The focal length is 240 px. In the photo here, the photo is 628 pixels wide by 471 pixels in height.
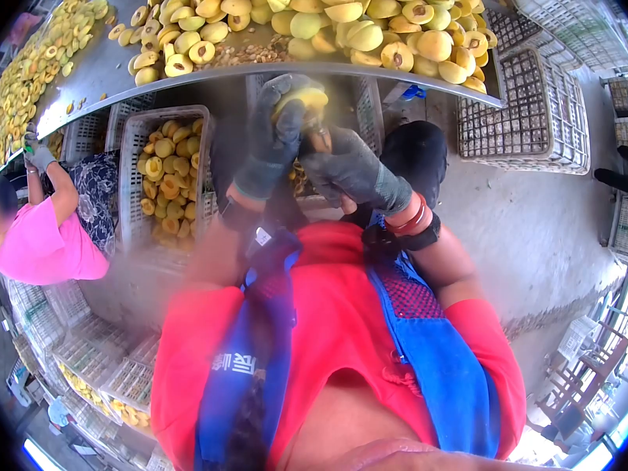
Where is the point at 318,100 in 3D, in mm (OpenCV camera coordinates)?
(4, -143, 228)

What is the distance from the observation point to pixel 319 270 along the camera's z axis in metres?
0.33

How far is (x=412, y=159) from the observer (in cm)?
39.9

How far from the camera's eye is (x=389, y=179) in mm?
271

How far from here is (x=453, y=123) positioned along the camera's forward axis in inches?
31.87

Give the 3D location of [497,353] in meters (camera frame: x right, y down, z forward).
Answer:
(0.198, 0.133, 0.183)

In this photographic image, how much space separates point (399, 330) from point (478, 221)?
3.229 ft

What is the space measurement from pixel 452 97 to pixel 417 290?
3.094ft

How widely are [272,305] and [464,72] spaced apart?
1.834ft

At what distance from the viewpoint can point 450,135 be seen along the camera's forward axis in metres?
0.82

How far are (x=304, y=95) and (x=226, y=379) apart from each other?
27.8 centimetres

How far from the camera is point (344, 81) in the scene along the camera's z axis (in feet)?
2.46

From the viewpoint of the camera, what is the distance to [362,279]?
0.31 meters

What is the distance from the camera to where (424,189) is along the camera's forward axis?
0.42 metres

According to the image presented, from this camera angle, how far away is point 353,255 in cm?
37.5

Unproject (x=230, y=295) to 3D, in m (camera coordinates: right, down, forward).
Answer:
(-0.100, 0.072, 0.269)
